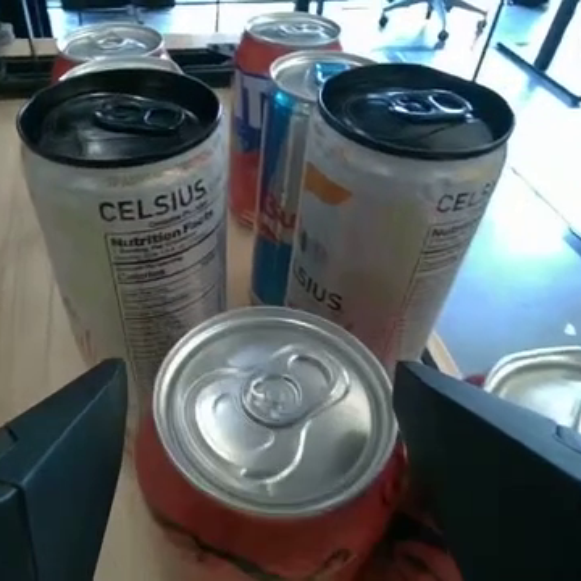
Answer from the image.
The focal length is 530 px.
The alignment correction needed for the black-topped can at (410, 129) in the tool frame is 3.8 cm right and 4.8 cm up.
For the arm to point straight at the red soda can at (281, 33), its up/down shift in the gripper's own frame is 8.9 cm up.
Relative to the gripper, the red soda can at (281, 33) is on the right.
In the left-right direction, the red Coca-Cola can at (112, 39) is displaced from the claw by 6.9 cm left.
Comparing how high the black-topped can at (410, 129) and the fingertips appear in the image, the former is higher.
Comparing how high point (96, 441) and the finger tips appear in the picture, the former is lower.
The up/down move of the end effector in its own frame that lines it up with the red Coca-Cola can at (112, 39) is 8.4 cm up.
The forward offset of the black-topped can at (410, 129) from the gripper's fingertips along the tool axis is 4.9 cm.
